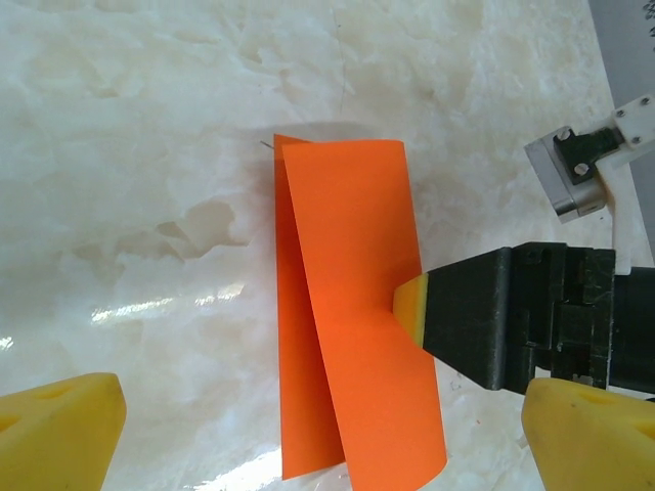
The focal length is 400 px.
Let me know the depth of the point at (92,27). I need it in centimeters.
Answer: 18.8 centimeters.
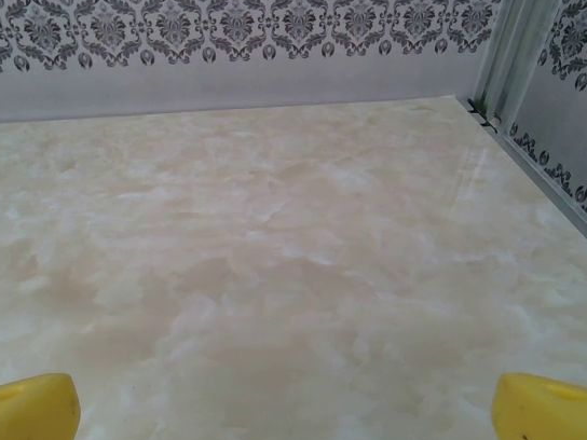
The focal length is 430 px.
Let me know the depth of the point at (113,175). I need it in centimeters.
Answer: 32.7 centimeters.
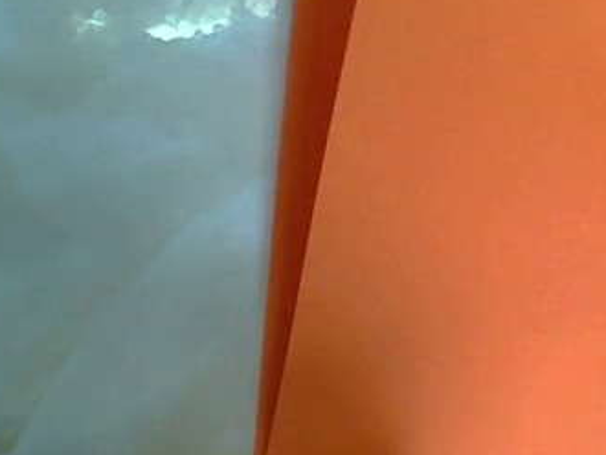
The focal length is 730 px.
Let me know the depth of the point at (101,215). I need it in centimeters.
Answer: 6.5 centimeters.
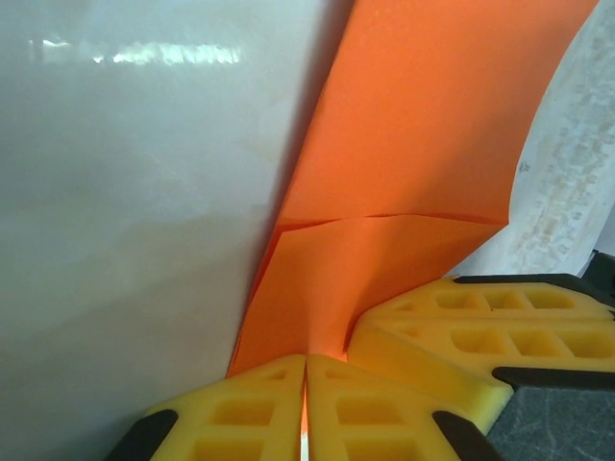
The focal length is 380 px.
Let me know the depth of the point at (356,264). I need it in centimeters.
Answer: 9.3 centimeters.
